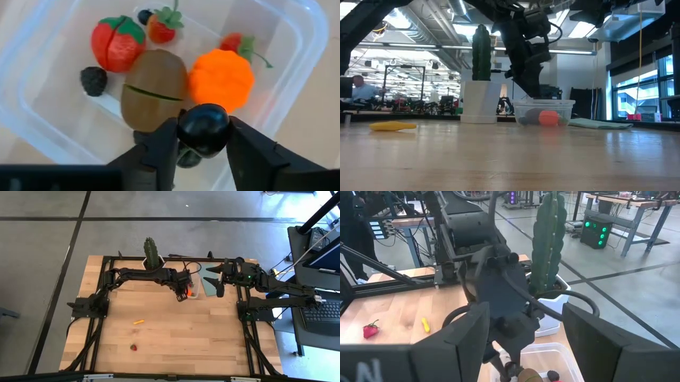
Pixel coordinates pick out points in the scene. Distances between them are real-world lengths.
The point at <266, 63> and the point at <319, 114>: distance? 7.3 cm
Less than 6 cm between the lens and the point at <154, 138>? No
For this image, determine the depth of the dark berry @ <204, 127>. 8.8 cm
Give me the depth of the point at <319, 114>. 19.4 cm
